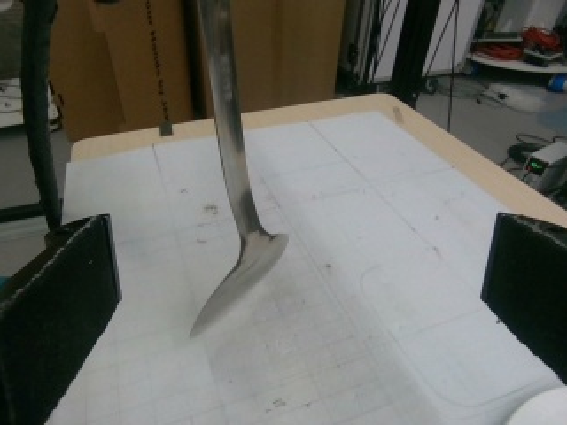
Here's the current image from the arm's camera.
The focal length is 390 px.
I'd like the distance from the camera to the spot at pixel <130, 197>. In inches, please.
Roughly 18.4 in
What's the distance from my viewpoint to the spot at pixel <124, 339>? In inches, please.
Roughly 12.4 in
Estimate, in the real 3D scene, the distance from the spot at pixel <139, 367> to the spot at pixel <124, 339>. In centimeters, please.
Roughly 3.2 cm
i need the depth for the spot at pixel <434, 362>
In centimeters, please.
Roughly 31.2 cm
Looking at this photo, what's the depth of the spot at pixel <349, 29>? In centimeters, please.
Roughly 222.0 cm
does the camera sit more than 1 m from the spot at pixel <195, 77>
Yep
